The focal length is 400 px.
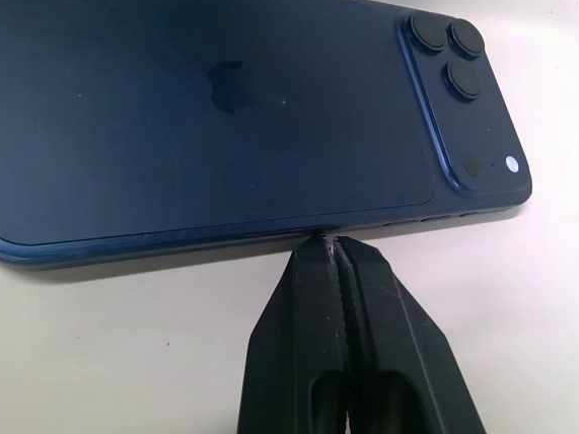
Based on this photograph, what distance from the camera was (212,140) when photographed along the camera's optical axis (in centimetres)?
9.1

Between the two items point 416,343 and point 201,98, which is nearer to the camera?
point 416,343

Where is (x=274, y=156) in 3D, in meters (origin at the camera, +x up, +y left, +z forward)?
(0.014, 0.004, 0.095)

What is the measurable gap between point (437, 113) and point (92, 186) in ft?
0.327

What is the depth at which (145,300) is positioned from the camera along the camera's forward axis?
3.31 inches

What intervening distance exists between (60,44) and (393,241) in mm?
93

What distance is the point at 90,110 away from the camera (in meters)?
0.084

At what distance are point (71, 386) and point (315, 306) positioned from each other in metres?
0.052

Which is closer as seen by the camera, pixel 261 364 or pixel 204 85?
pixel 261 364

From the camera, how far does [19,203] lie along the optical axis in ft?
0.245

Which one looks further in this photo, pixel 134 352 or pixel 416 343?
pixel 134 352

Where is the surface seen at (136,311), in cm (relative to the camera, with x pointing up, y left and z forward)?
(-2.0, 3.2, 8.3)

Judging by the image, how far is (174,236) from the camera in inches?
3.23

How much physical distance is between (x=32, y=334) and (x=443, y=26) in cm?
15.0

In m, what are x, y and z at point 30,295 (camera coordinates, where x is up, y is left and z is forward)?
(-0.015, 0.050, 0.077)

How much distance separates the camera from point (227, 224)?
8.6 cm

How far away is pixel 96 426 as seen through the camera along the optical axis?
0.252 ft

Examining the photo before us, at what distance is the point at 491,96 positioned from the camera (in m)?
0.138

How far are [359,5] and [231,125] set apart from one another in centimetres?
6.7

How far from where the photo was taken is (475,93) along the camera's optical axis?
0.433 feet

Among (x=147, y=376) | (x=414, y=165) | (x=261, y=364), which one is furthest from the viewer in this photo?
(x=414, y=165)

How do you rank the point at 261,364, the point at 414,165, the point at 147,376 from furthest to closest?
the point at 414,165, the point at 147,376, the point at 261,364

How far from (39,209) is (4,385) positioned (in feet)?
0.111
